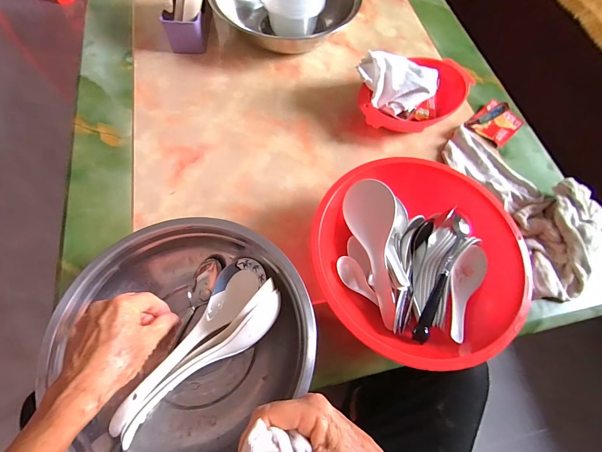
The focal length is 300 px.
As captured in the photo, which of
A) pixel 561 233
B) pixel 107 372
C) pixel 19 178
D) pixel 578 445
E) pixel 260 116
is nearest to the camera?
pixel 107 372

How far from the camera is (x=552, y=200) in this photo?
0.43 m

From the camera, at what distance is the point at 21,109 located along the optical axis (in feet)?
3.67

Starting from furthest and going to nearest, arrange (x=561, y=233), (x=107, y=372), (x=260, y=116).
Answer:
(x=260, y=116) > (x=561, y=233) > (x=107, y=372)

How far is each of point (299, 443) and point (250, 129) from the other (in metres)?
0.43

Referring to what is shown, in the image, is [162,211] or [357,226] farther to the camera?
[162,211]

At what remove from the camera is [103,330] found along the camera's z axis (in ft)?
0.86

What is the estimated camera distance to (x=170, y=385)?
0.31 meters

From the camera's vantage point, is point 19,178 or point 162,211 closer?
point 162,211

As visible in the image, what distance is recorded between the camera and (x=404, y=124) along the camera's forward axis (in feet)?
1.53

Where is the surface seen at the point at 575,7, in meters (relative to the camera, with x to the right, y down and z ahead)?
(0.737, -0.587, 0.795)

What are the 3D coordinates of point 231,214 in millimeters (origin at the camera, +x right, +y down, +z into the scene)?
(-101, -16, 432)

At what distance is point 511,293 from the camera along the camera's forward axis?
34.3 cm

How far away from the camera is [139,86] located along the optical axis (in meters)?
0.52

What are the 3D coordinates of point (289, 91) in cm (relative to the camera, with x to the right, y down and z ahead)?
(-2.1, -24.3, 53.7)

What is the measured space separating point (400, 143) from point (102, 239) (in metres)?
0.47

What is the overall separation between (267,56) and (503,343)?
1.939ft

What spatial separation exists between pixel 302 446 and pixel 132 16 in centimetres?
77.6

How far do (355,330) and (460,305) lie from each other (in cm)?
14.9

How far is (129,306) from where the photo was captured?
279 millimetres

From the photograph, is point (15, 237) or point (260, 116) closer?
point (260, 116)

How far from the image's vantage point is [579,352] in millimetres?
841

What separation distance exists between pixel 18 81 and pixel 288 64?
1258 millimetres
